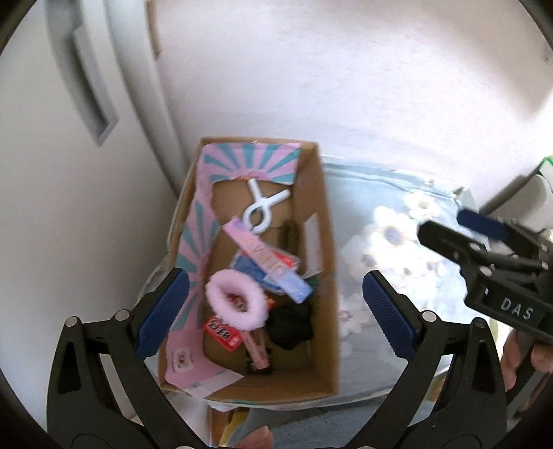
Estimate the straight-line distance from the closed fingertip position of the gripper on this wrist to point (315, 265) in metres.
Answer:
0.143

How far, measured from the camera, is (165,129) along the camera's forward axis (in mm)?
303

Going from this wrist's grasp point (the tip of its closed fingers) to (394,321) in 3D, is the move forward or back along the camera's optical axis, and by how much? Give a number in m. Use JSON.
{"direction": "back", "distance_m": 0.058}

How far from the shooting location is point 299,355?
262mm

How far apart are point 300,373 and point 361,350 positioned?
106mm

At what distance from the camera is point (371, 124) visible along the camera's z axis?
1.008 feet

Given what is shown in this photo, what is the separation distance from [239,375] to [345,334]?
167 millimetres

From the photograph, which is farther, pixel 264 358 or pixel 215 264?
pixel 215 264

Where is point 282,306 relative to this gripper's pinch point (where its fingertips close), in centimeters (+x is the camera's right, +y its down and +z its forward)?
(1.0, 7.5, 13.3)

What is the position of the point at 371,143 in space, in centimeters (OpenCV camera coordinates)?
(17.6, -14.5, 34.2)

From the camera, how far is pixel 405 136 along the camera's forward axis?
0.317 metres

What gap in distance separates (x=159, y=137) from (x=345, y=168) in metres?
0.358

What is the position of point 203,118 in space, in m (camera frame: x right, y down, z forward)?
(-0.127, -0.182, 0.326)

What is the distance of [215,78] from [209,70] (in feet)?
0.056

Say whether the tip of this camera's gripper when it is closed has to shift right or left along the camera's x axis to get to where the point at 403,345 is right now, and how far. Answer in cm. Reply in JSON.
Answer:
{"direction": "right", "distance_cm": 5.1}

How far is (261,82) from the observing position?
0.277 metres

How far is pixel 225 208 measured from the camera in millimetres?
369

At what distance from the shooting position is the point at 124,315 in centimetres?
6.3

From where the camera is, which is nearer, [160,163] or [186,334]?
[186,334]

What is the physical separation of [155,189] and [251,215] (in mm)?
190

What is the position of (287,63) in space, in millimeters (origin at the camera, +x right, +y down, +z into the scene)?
(17, -232, 248)

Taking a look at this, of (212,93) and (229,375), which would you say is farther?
(212,93)

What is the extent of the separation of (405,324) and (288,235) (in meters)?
0.278

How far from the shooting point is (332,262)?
0.743 ft

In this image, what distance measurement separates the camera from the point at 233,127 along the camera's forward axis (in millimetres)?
349
